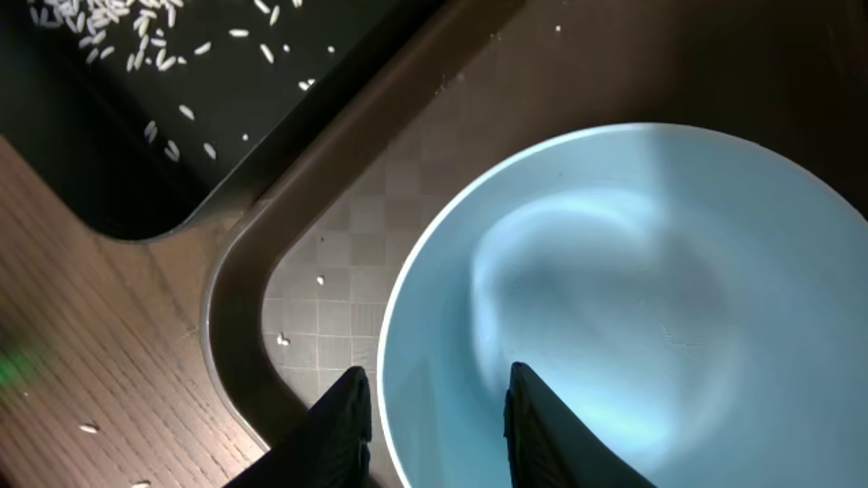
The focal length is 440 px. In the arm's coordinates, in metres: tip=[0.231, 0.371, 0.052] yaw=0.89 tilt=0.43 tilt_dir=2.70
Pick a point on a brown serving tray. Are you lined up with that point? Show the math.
Brown serving tray: pixel (746, 68)
Spot straight below the gripper: (445, 352)
Error right in the picture ≈ 0.094 m
Error up in the picture ≈ 0.089 m
Picture right, in the arm's axes = (cos(yaw), sin(yaw)) = (cos(0.89), sin(0.89)) = (0.629, 0.777)
Picture up, in the arm's axes = (-sin(yaw), cos(yaw)) = (-0.777, 0.629)
Move = error right × picture right + error up × picture up = 0.094 × (0.629, 0.777) + 0.089 × (-0.777, 0.629) = (-0.010, 0.129) m
Target = tip + move = (0.231, 0.371) + (-0.010, 0.129) = (0.221, 0.500) m
Length of the move = √((-0.010)² + 0.129²) = 0.129 m
Lined up (within 0.02 m)? 0.129 ≥ 0.02, so no
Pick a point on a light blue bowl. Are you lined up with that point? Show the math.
Light blue bowl: pixel (643, 262)
Spot straight below the gripper: (445, 352)
Error right in the picture ≈ 0.063 m
Error up in the picture ≈ 0.028 m
Picture right, in the arm's axes = (cos(yaw), sin(yaw)) = (cos(0.89), sin(0.89)) = (0.629, 0.777)
Picture up, in the arm's axes = (-sin(yaw), cos(yaw)) = (-0.777, 0.629)
Move = error right × picture right + error up × picture up = 0.063 × (0.629, 0.777) + 0.028 × (-0.777, 0.629) = (0.018, 0.067) m
Target = tip + move = (0.231, 0.371) + (0.018, 0.067) = (0.249, 0.438) m
Length of the move = √(0.018² + 0.067²) = 0.069 m
Lined up (within 0.02 m)? 0.069 ≥ 0.02, so no
